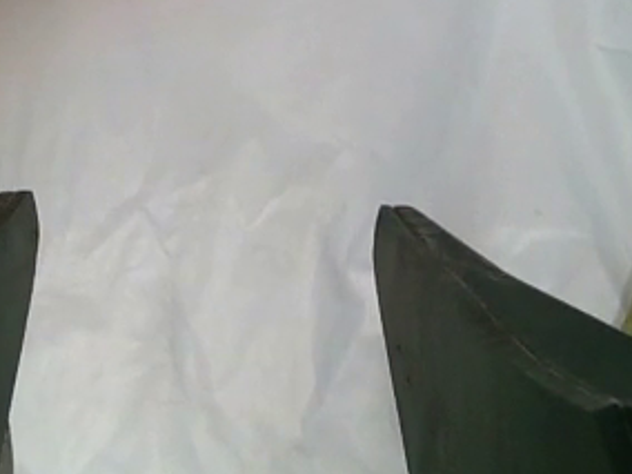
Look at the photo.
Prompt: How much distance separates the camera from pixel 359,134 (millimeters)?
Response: 369mm.

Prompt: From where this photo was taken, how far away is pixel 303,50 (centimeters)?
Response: 37.4cm.

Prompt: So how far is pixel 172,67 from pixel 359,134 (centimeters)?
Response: 9.0cm.

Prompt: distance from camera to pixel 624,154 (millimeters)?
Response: 343mm.

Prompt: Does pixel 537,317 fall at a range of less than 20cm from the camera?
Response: Yep.

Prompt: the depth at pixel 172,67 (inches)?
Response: 15.1in.

